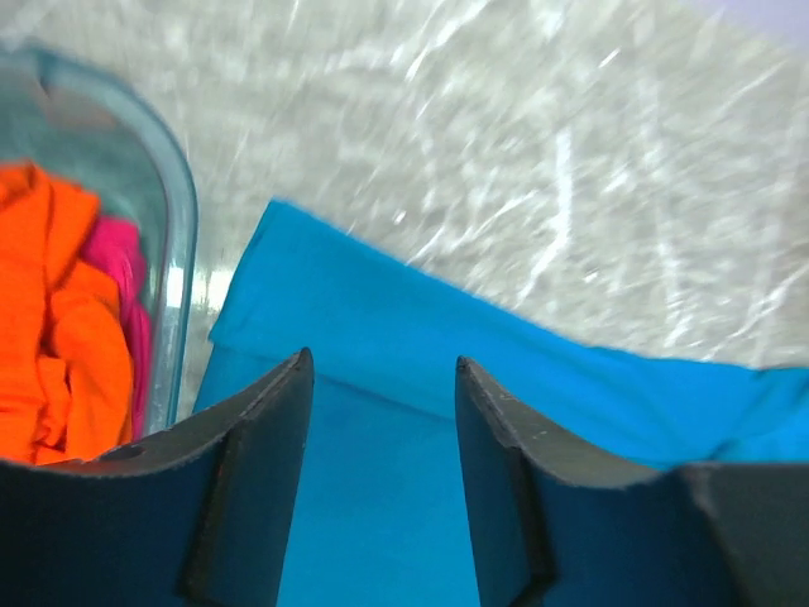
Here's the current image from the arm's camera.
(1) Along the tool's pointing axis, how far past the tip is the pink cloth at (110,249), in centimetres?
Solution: 12.1 centimetres.
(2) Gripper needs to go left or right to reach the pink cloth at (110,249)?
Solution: Going by the photo, left.
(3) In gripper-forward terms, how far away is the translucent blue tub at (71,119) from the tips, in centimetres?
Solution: The translucent blue tub at (71,119): 19.7 centimetres.
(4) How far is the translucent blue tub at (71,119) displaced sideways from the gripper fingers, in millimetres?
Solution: Should be 201 millimetres to the left.
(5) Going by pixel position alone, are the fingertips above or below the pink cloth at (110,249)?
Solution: The fingertips appear below the pink cloth at (110,249) in the picture.
